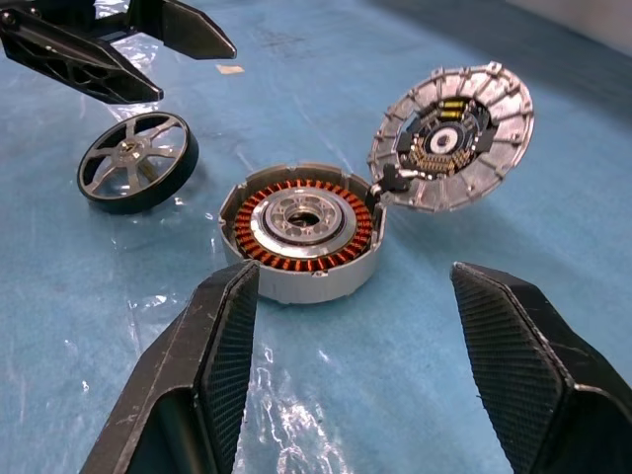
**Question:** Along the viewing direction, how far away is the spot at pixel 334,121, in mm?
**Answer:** 346

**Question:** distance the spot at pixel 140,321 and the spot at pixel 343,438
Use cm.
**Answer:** 11.3

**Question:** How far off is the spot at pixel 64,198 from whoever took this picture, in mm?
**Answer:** 265

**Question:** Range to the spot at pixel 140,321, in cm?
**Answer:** 19.6

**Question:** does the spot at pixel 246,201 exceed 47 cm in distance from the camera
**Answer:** No

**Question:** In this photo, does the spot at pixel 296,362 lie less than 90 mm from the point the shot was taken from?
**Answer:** No

